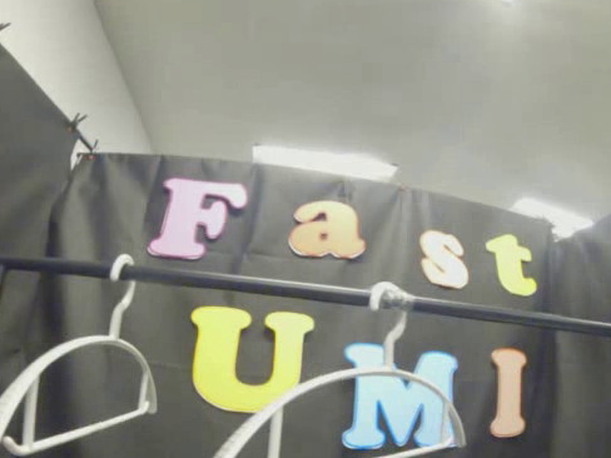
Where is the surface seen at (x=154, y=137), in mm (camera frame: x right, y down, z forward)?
(-1231, -942, 3172)

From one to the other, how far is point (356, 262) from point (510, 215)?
62.7 cm

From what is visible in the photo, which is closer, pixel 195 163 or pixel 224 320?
pixel 224 320

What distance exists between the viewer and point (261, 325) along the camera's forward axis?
107.7cm

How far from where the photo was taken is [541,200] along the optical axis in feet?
9.856

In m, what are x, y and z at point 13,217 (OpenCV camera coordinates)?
(-0.872, -0.096, 0.990)

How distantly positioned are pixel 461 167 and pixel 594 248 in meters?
1.785

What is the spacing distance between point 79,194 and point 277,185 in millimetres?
703

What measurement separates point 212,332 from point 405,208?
2.564ft

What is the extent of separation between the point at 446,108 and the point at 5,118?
2.429m

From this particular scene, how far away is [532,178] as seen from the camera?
2.792m

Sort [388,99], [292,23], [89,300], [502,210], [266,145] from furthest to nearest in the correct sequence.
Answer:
[266,145] → [388,99] → [292,23] → [502,210] → [89,300]

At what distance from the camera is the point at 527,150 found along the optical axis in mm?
2560

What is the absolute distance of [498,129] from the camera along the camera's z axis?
2487 millimetres

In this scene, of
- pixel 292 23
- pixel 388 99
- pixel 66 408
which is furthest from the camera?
pixel 388 99

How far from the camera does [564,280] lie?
1.167m

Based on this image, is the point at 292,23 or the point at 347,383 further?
the point at 292,23

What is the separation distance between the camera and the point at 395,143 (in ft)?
9.534

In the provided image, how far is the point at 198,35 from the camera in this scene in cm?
217.9

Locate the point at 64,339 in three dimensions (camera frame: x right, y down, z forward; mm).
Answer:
(-694, 331, 959)

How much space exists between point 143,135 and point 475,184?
260.6cm

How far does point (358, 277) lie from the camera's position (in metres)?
1.210

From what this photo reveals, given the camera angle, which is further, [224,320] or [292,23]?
[292,23]
